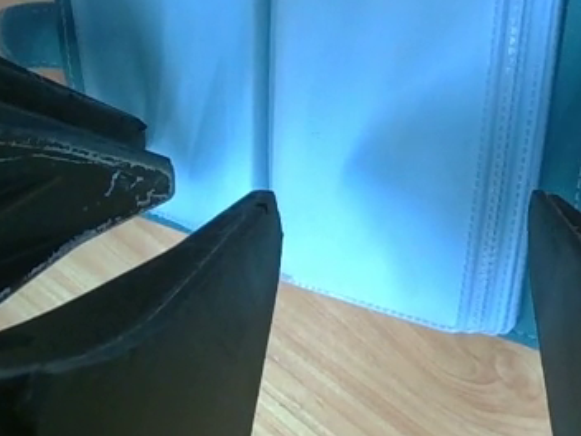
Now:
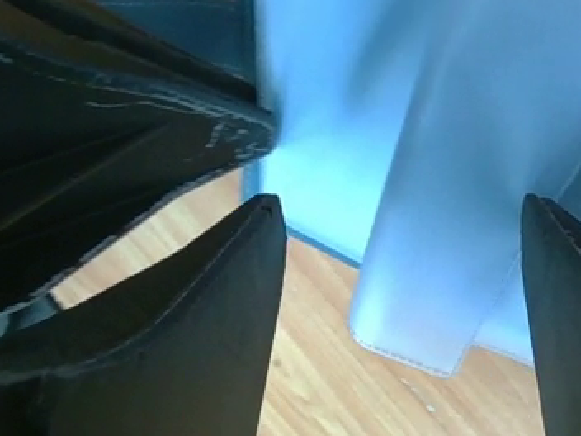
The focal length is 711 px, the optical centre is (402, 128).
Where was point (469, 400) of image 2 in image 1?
[303, 339]
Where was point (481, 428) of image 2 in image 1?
[319, 363]
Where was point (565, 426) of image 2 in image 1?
on the gripper
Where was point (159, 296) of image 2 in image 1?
on the gripper
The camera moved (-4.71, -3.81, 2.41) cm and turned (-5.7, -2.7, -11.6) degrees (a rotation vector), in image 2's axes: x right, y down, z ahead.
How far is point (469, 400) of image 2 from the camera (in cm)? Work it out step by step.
Match in image 1: (303, 339)
Lens distortion: small
Without the rotation = (303, 339) rotated by (5.7, 2.7, 11.6) degrees = (306, 243)
Disparity in x = 306 - 469 = -163 px
Pixels from centre = 306 - 402 = -96 px
Depth = (focal length × move right - pixels from centre × move ahead) / disparity = (711 × (-4.71) - (-96) × 2.41) / (-163) = (-3348.81 - (-231.36)) / (-163) = -3117.45 / (-163) = 19.1 cm
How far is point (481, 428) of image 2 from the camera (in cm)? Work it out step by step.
Match in image 1: (319, 363)
Lens distortion: small
Without the rotation = (319, 363) rotated by (5.7, 2.7, 11.6) degrees = (317, 269)
Disparity in x = 317 - 481 = -164 px
Pixels from centre = 317 - 402 = -85 px
Depth = (focal length × move right - pixels from centre × move ahead) / disparity = (711 × (-4.71) - (-85) × 2.41) / (-164) = (-3348.81 - (-204.85)) / (-164) = -3143.96 / (-164) = 19.2 cm
